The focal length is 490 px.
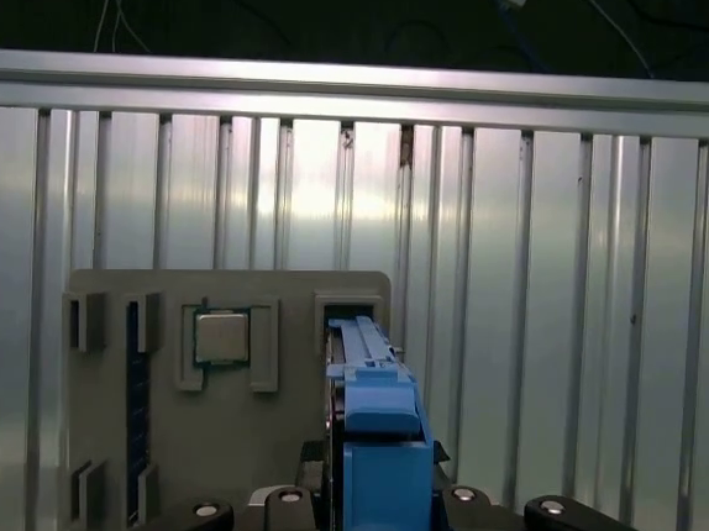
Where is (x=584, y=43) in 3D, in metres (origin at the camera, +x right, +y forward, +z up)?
(0.547, 1.184, 0.526)

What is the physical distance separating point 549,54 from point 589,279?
1.030 m

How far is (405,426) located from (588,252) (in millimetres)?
265

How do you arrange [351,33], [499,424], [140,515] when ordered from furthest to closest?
[351,33], [499,424], [140,515]

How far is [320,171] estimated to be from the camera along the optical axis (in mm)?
326

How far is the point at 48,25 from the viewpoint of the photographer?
44.65 inches

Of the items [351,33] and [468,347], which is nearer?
[468,347]

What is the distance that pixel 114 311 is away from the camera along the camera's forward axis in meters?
0.305

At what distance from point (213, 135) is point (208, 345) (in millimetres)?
137

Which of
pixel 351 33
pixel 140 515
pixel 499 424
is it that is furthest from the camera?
pixel 351 33

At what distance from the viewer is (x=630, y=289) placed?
13.23 inches

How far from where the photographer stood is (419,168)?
1.077 ft

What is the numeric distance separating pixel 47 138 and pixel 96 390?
17.1cm

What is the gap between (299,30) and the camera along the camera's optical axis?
1.148 metres

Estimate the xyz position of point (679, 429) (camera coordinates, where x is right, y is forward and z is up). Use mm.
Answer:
(221, 335, -111)

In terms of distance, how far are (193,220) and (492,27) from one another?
3.568 ft

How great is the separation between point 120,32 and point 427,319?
3.823 feet

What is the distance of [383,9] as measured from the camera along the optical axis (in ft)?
3.789

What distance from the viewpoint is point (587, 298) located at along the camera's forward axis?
1.095 ft

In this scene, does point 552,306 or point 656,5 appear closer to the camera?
point 552,306

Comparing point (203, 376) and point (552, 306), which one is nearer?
point (203, 376)

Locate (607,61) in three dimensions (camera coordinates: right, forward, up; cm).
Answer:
(60.1, 118.8, 48.7)

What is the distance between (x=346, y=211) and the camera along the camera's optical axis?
1.079ft
